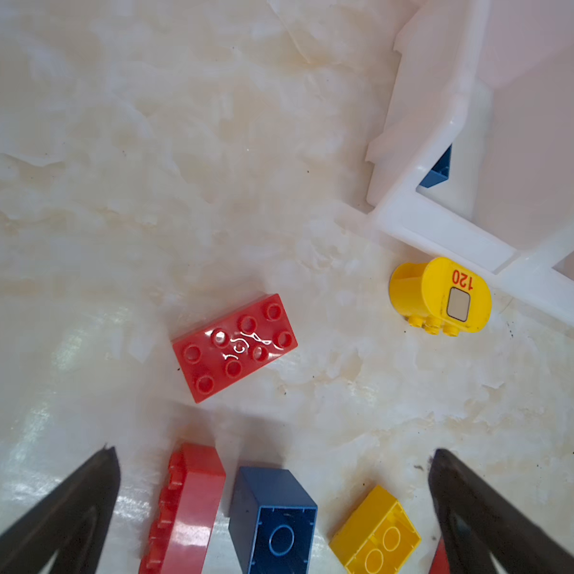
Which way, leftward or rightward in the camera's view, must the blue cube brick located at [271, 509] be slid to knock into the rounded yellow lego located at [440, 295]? rightward
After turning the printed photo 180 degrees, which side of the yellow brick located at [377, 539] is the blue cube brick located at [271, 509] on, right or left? right
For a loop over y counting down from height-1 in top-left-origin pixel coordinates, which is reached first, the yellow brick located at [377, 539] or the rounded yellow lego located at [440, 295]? the yellow brick
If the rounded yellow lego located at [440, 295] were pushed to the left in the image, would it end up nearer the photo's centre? yes
